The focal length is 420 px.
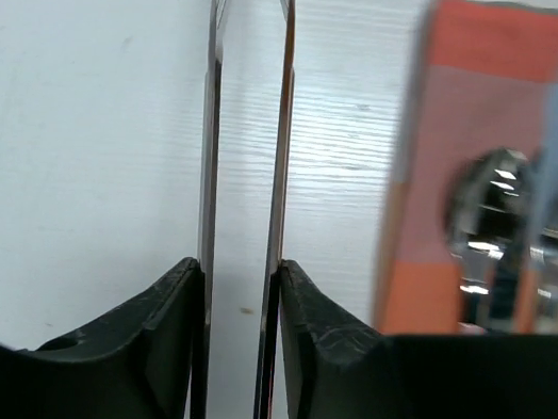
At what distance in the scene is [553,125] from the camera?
24.2 centimetres

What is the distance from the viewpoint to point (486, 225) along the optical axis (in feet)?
0.75

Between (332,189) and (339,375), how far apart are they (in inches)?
7.71

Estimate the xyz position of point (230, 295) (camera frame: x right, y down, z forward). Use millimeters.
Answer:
(-28, 49, 238)

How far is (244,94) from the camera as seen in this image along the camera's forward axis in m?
0.24

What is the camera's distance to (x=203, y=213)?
0.780 feet

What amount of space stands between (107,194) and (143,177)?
23 mm

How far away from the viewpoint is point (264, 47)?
0.789ft

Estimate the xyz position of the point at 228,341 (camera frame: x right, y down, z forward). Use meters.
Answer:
(-0.029, 0.076, 0.237)

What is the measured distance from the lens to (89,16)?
0.24 metres

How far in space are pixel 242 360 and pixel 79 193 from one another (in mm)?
135

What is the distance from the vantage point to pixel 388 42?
9.55 inches

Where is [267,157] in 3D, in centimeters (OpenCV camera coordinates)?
(-0.7, -3.0, 23.9)

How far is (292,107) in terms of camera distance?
0.24 m

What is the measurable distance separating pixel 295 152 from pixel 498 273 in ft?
0.43

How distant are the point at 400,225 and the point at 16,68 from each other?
23.8 cm

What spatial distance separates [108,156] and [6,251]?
82 millimetres

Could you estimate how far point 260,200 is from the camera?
0.24 m
